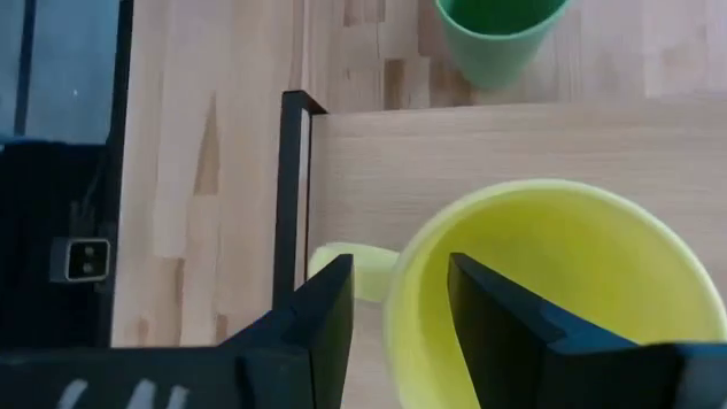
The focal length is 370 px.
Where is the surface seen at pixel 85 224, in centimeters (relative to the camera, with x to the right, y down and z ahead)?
(-30.4, 2.2, 40.9)

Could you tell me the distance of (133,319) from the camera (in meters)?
0.423

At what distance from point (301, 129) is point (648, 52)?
0.304 meters

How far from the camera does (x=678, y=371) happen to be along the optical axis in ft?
0.118

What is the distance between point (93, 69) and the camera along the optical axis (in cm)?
46.9

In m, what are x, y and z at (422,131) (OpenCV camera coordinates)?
(0.032, -0.040, 0.203)

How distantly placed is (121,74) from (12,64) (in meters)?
1.670

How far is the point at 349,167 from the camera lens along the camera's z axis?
8.36 inches

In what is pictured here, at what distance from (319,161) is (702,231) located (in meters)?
0.191

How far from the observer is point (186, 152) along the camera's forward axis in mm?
420

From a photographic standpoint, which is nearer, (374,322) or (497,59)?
(374,322)

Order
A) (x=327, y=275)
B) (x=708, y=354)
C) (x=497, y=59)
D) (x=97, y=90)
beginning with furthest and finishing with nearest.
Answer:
(x=97, y=90) > (x=497, y=59) > (x=327, y=275) > (x=708, y=354)

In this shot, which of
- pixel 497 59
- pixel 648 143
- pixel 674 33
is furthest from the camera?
pixel 674 33

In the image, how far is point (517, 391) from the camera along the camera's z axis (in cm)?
6.6

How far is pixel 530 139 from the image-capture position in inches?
7.40

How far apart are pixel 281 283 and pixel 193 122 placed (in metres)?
0.312

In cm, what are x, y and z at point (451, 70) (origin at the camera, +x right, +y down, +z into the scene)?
(8.3, -12.5, 34.7)

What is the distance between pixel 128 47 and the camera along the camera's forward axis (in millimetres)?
454

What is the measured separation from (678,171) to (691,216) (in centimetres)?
2.1

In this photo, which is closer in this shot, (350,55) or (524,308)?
(524,308)

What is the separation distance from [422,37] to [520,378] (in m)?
0.350

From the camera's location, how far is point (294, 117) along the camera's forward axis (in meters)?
0.187

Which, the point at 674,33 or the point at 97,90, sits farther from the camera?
the point at 97,90
